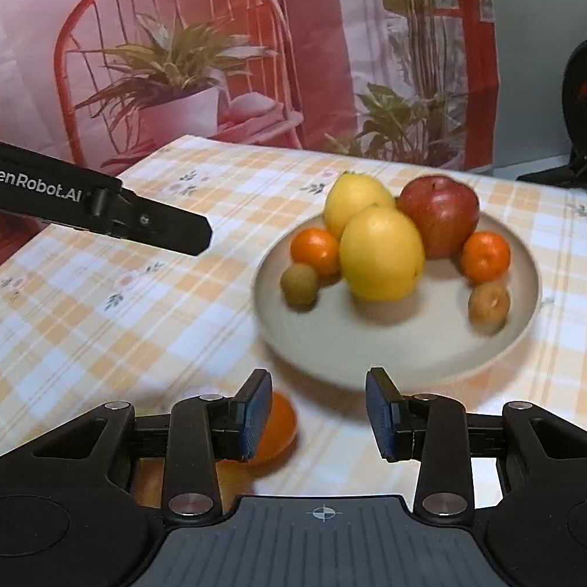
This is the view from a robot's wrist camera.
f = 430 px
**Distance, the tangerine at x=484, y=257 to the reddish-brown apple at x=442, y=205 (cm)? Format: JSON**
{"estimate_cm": 4.5}

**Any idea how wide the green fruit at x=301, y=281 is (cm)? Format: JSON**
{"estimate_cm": 2.7}

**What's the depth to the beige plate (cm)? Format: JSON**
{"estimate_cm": 26.4}

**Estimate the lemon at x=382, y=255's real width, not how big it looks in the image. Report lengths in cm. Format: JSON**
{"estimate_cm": 5.4}

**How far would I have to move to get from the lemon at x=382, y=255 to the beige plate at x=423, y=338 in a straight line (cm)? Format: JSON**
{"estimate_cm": 5.9}

